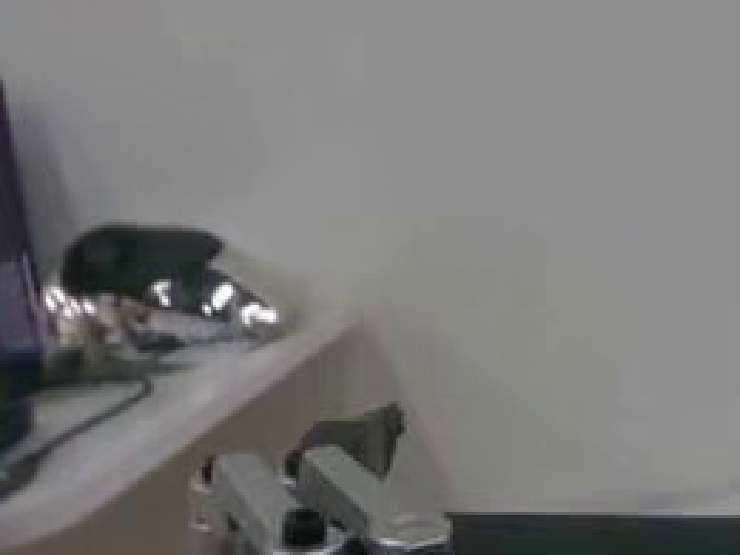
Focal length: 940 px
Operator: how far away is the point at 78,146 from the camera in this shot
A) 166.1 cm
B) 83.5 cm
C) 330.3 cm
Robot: B
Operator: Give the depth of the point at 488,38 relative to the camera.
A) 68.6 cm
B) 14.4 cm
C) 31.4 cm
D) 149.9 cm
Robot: A
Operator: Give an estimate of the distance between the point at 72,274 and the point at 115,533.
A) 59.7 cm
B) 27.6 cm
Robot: B
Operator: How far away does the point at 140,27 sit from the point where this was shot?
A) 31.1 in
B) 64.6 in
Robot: A
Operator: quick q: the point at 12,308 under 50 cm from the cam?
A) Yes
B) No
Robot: B
